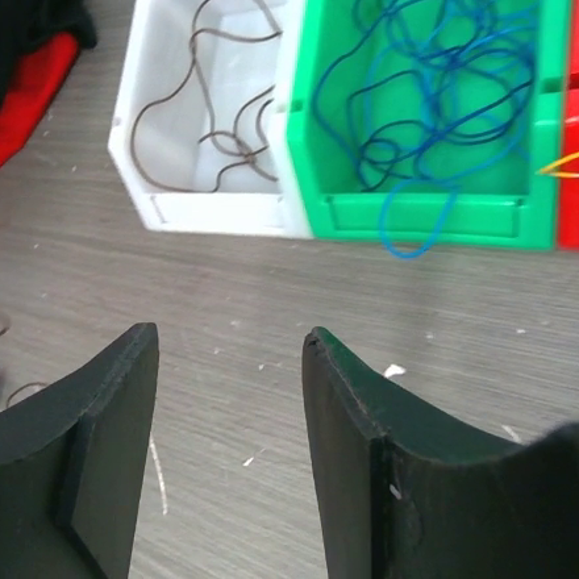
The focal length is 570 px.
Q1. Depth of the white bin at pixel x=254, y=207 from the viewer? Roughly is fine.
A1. 33 centimetres.

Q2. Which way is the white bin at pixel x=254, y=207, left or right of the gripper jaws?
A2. Right.

